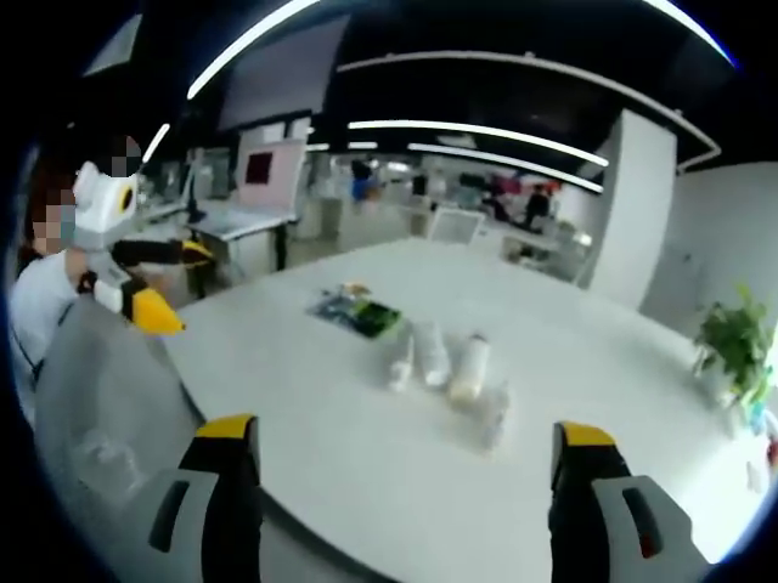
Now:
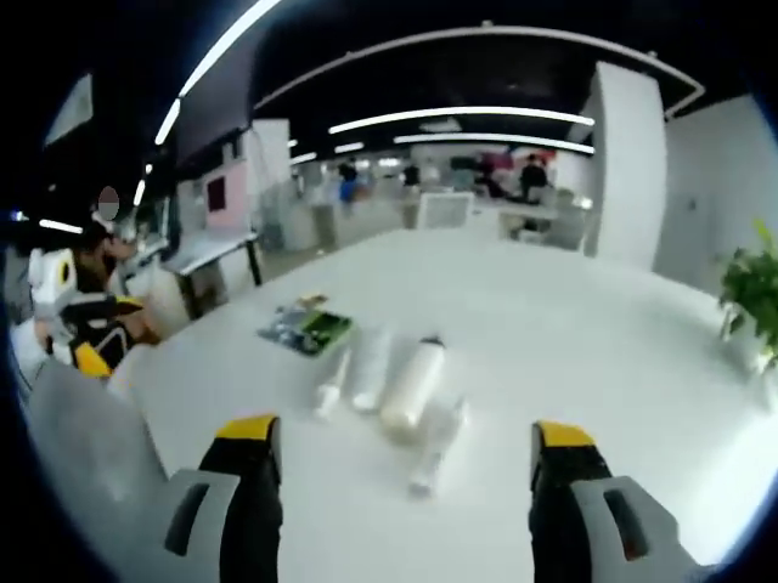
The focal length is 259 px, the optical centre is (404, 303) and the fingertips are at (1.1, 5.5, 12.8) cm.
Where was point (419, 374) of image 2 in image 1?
[479, 361]
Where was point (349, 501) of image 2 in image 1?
[432, 457]
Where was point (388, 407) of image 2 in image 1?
[460, 383]
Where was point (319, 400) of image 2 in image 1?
[396, 374]
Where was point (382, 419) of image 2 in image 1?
[450, 394]
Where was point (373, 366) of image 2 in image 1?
[437, 352]
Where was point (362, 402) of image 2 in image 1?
[434, 379]
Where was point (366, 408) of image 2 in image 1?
[433, 385]
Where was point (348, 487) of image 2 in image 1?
[429, 446]
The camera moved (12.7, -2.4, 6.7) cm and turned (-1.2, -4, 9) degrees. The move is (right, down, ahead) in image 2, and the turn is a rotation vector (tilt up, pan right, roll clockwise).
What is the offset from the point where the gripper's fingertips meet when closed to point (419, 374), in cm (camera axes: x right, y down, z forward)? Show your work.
Match in image 1: (479, 361)
Lens distortion: small
With the camera's turn undone = (479, 361) rotated by (1.2, 4, -9) degrees = (507, 343)
Shift in x = 507 - 419 = 88 px
Pixels from centre = 507 - 404 = 103 px
Depth = (focal length · move right - pixels from centre · move ahead) / shift = (259 · 12.7 - 103 · 6.7) / 88 = (3289.3 - 690.1) / 88 = 2599.2 / 88 = 29.5 cm
Right of the camera ≈ 1.8 cm
Down from the camera ≈ 8.4 cm
Offset = (right, down, depth) - fingertips = (1.8, 8.4, 29.5) - (1.1, 5.5, 12.8) = (0.7, 2.9, 16.7) cm
Is that point where the fingertips would close? no
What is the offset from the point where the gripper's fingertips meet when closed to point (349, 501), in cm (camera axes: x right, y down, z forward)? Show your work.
Match in image 1: (432, 457)
Lens distortion: too large to triangulate
Depth by eye ≈ 18.2 cm
Right of the camera ≈ -5.1 cm
Down from the camera ≈ 18.1 cm
Offset = (right, down, depth) - fingertips = (-5.1, 18.1, 18.2) - (1.1, 5.5, 12.8) = (-6.2, 12.6, 5.4) cm
Is that point where the fingertips would close? no
